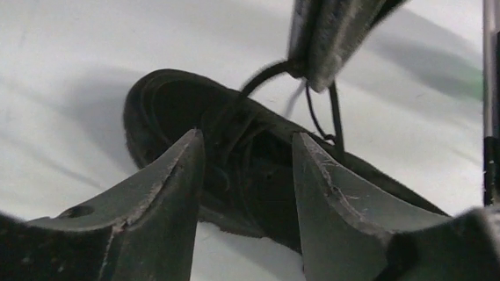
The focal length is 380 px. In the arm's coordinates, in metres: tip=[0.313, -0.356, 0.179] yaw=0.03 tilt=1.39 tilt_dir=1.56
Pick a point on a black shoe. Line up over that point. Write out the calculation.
Black shoe: pixel (178, 103)
Going straight down, the gripper lands at: (196, 221)
Gap right in the picture ≈ -0.025 m
Gap up in the picture ≈ 0.068 m
Picture right, in the arm's axes = (cos(yaw), sin(yaw)) = (cos(0.03), sin(0.03)) = (1.000, 0.030)
Picture up, in the arm's axes = (-sin(yaw), cos(yaw)) = (-0.030, 1.000)
Move = gap right × picture right + gap up × picture up = -0.025 × (1.000, 0.030) + 0.068 × (-0.030, 1.000) = (-0.027, 0.067) m
Goal = tip + move = (0.313, -0.356) + (-0.027, 0.067) = (0.286, -0.289) m
Length of the move = √((-0.027)² + 0.067²) = 0.072 m
Lined up before moving (within 0.02 m)? 0.072 ≥ 0.02, so no
